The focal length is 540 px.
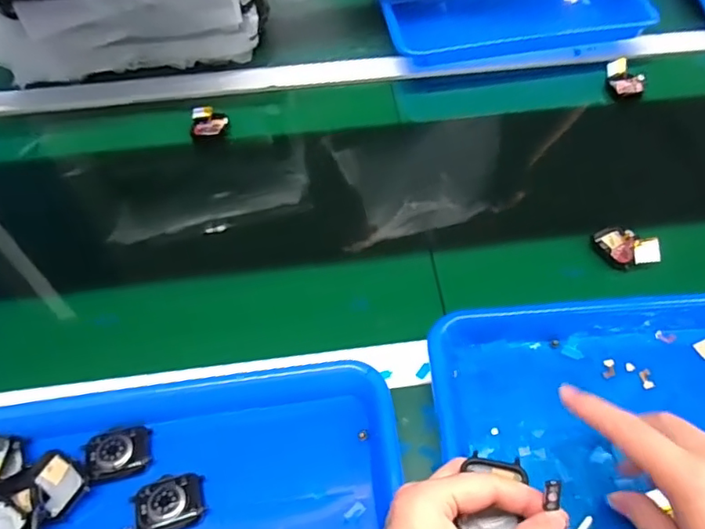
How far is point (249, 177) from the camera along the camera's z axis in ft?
2.57

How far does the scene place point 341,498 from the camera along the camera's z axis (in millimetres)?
356

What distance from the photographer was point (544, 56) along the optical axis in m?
0.72

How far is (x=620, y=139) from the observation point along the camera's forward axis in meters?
1.43

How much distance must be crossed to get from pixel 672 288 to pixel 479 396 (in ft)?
1.11

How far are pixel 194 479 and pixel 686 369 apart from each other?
0.38m

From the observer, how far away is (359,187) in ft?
3.33

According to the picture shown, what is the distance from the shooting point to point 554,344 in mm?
417

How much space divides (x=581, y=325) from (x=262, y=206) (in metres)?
0.54

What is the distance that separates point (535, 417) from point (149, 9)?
1.924ft

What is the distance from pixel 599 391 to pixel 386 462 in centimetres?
17.5

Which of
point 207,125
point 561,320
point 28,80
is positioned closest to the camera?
point 561,320

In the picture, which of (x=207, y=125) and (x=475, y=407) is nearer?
(x=475, y=407)

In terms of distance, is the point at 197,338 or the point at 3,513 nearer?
the point at 3,513

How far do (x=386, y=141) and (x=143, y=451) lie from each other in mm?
689

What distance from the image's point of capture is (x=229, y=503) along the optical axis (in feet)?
1.19

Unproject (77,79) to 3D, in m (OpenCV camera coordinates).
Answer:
(-0.324, -0.214, 0.735)

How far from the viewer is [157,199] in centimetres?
73.2

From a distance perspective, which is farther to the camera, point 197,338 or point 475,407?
point 197,338

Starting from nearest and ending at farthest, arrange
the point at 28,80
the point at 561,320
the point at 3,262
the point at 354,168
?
1. the point at 561,320
2. the point at 28,80
3. the point at 3,262
4. the point at 354,168

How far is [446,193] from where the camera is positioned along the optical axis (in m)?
0.99

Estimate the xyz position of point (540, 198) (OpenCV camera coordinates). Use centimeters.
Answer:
(56.2, -18.6, 160.1)

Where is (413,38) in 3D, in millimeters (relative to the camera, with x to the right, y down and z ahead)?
(89, -299, 787)
